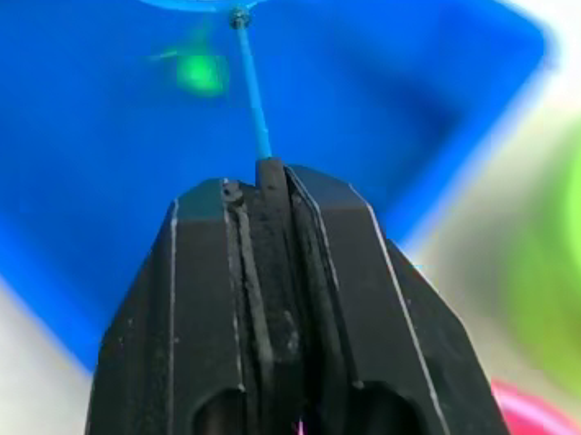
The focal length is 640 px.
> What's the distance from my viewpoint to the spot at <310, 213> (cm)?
7.5 centimeters
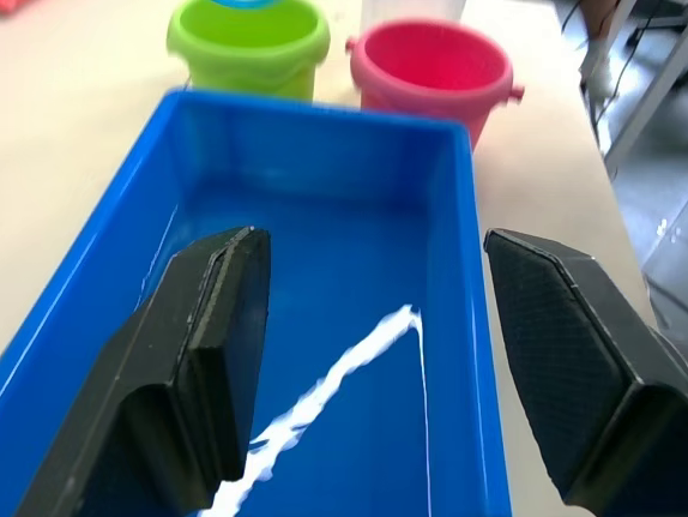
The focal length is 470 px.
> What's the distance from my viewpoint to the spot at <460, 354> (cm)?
19.6 centimeters
